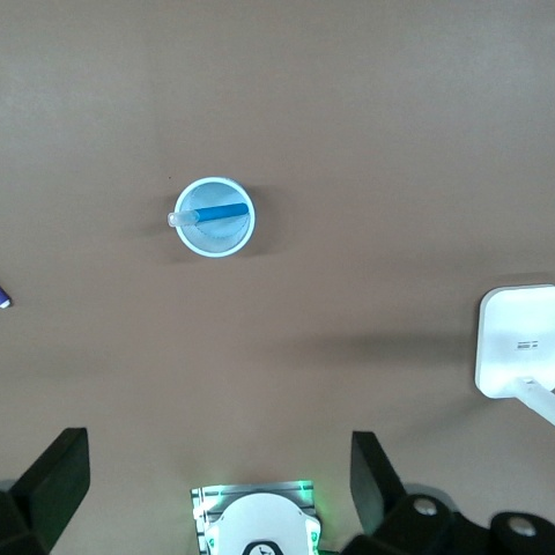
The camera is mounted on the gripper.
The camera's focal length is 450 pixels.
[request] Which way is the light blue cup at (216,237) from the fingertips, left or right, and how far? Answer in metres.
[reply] My estimate is 0.033 metres to the left.
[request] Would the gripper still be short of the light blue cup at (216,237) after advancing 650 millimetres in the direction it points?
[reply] nope
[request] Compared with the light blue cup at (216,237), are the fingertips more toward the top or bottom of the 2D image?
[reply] The fingertips are closer to the bottom edge than the light blue cup at (216,237).
